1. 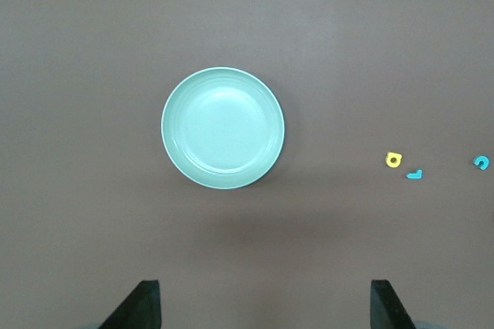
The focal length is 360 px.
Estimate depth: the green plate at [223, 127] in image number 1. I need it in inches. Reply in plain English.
Estimated at 23.3 inches.

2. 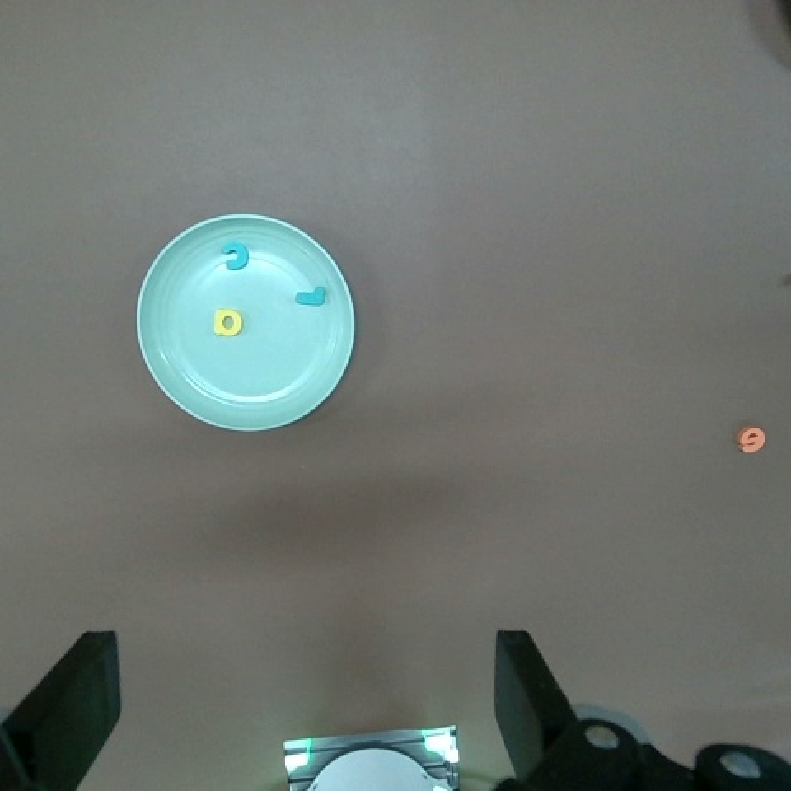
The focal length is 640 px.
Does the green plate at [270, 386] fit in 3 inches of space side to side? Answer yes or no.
No

